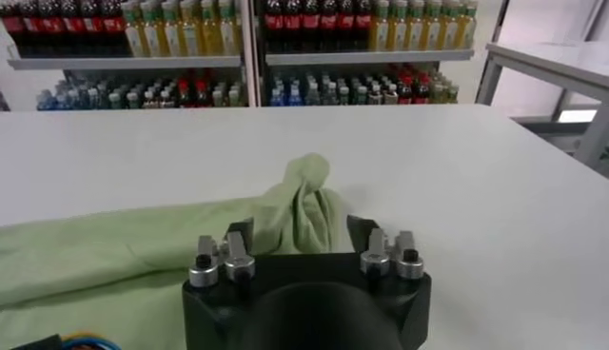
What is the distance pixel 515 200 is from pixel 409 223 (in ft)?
0.43

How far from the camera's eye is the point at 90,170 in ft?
1.29

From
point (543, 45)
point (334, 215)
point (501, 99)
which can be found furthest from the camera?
point (501, 99)

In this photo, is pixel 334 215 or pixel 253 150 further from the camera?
pixel 253 150

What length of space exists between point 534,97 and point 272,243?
8.343 feet

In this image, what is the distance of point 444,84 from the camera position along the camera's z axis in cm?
145.5

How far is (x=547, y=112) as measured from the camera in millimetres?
2216

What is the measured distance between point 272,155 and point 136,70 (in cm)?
140.8

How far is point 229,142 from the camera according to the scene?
1.510ft

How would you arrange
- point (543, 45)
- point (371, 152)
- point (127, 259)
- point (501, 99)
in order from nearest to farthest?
point (127, 259) → point (371, 152) → point (543, 45) → point (501, 99)

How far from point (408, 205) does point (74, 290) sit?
0.31 metres

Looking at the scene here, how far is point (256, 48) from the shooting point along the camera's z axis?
4.025 ft

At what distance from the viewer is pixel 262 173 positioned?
0.39 meters

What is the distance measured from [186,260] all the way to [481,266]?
24.9 centimetres

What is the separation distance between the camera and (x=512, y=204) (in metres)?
0.34

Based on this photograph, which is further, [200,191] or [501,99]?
[501,99]

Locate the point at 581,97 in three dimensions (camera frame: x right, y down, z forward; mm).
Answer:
(1870, -555, 2138)

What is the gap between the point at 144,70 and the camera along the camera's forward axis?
150.2 cm

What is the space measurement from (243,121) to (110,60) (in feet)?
3.42

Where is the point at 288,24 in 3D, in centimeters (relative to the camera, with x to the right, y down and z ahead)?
(-7.7, -61.4, 125.0)

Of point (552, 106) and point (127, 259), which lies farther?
point (552, 106)

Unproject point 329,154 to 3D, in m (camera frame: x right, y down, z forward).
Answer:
(0.029, -0.033, 0.428)

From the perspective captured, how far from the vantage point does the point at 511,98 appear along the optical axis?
2155mm
